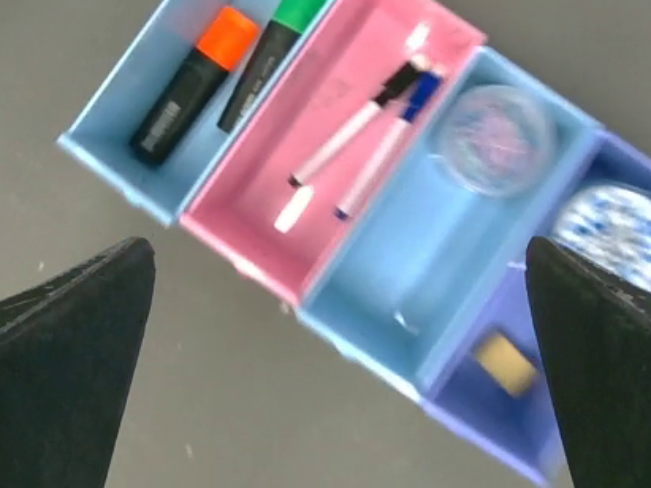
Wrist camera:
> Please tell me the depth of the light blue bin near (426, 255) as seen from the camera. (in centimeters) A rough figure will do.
38 cm
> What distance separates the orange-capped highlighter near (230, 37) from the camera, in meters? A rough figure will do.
0.37 m
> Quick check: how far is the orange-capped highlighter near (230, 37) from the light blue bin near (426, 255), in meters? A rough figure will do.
0.18 m
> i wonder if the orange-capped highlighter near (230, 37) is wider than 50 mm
no
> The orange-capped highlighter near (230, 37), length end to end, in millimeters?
106 mm
